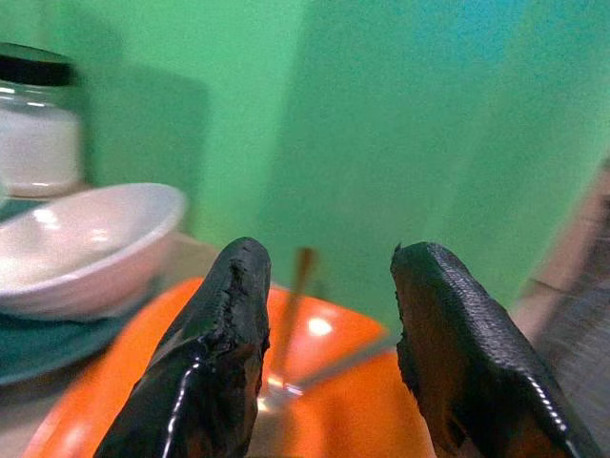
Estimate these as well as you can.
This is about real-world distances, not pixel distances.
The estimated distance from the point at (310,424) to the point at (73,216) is 253 millimeters.
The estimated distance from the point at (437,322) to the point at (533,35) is 266 millimeters.
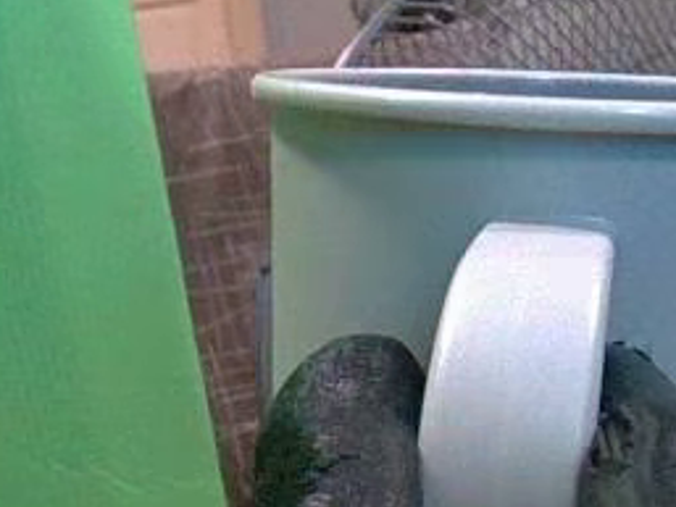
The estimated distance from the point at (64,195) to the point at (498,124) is 209 millimeters.
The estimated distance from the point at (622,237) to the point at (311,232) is 34 millimeters.
